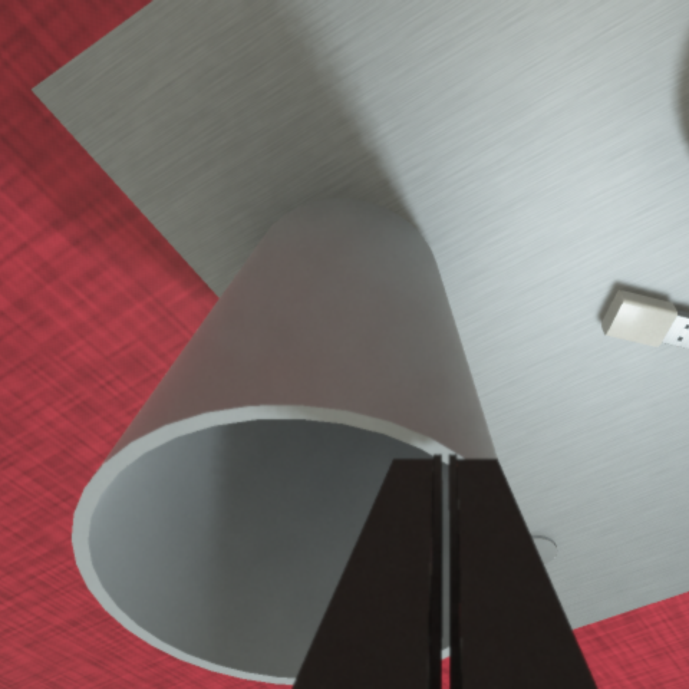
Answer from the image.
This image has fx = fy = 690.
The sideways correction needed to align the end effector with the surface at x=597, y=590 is 3.0in right.
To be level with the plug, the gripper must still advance 4.6in.
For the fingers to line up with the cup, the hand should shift 1.8in left.
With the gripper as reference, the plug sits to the right.
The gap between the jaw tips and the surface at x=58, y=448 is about 8.8in.
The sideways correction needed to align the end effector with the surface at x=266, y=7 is 1.9in left.
